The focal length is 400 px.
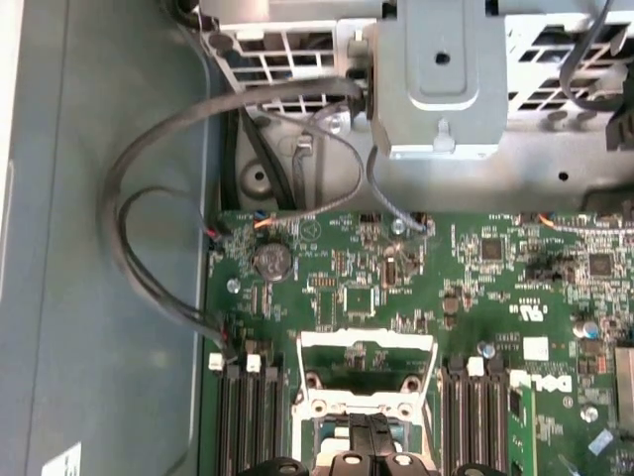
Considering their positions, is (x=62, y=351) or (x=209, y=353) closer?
(x=62, y=351)

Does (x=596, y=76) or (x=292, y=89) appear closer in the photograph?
(x=292, y=89)

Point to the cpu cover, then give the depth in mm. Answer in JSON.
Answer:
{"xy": [337, 339], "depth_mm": 220}

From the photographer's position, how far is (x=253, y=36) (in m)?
0.165

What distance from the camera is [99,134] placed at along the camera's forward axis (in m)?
0.134

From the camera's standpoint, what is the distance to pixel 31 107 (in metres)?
0.104

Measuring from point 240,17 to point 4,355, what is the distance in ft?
0.469

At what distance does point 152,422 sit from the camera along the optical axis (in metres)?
0.174

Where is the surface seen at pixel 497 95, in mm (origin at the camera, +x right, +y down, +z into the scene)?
(67, -54, 146)

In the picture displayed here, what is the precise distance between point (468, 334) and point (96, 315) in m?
0.181

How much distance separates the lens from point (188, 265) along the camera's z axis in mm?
211

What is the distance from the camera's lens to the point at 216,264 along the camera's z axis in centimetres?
23.2

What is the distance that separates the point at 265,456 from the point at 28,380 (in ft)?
0.482

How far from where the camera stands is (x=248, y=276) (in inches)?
9.05

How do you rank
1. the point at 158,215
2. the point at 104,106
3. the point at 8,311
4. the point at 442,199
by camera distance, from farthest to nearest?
the point at 442,199
the point at 158,215
the point at 104,106
the point at 8,311

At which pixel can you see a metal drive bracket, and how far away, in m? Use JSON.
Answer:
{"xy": [441, 80], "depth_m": 0.148}

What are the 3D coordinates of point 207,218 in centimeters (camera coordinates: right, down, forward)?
(-6.4, -1.3, 22.9)

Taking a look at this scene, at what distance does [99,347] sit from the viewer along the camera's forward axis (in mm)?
136

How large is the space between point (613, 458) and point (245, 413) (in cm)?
19.7
